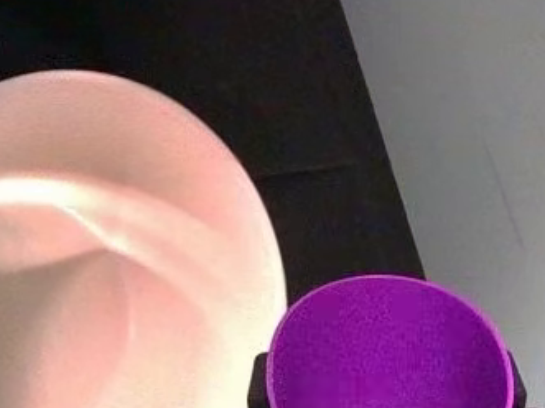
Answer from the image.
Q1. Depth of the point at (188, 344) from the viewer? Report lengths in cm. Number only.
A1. 26.0

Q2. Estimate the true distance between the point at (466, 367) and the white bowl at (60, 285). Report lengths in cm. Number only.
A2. 16.1

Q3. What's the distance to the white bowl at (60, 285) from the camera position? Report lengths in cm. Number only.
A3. 25.7

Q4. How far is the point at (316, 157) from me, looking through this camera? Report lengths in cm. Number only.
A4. 40.8

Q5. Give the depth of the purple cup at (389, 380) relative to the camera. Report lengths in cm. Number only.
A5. 17.2

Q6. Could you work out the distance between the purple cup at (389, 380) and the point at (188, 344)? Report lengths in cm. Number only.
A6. 10.8

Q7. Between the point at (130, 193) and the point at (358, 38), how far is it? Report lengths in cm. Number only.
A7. 61.8

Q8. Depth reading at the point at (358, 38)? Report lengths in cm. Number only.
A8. 82.1

